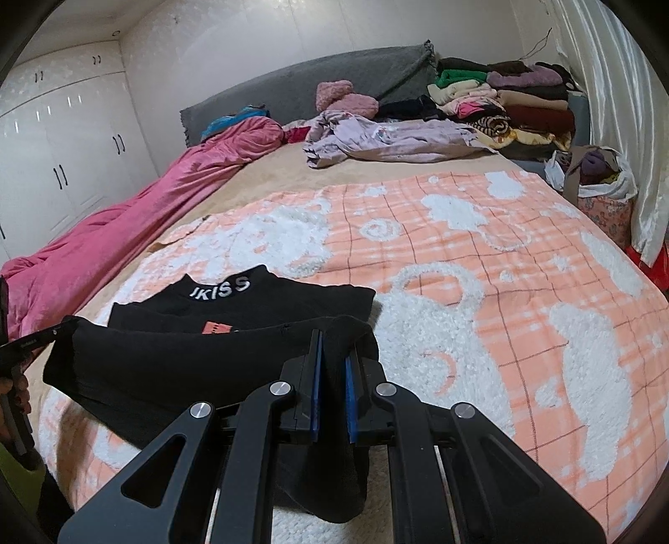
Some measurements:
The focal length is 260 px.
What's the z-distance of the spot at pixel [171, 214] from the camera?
0.754 meters

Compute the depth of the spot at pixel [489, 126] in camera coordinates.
1.017 meters

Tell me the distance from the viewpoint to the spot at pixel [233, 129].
1.283 meters

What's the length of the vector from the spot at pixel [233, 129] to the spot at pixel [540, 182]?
1.534 meters

